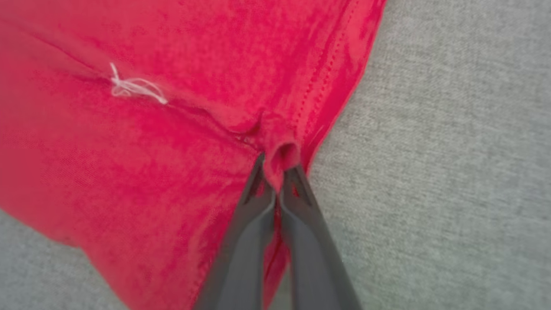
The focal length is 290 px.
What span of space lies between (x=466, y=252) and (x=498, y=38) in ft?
0.260

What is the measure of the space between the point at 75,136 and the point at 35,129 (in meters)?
0.022

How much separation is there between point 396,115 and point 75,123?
0.430 ft

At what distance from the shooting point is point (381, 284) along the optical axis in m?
0.099

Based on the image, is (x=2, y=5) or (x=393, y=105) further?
(x=2, y=5)

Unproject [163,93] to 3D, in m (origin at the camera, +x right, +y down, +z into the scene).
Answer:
(-0.046, -0.025, 0.115)

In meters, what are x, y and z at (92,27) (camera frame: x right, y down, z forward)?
(-0.085, -0.059, 0.126)

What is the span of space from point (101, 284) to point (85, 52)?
0.324ft

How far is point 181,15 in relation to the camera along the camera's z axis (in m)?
0.122

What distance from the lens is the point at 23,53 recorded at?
128mm

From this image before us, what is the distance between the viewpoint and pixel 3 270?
0.397 feet

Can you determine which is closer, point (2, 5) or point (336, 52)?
point (336, 52)

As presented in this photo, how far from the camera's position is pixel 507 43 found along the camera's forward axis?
0.106 m

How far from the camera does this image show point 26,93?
12.5cm

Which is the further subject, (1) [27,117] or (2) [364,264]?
(1) [27,117]

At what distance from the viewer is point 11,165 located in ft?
0.399

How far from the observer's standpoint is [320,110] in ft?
0.344

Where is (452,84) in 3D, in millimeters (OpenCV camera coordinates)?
(64, -26, 105)

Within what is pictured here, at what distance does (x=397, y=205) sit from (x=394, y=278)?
0.92 inches

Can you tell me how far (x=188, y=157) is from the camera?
111mm

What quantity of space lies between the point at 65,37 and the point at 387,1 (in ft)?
0.473
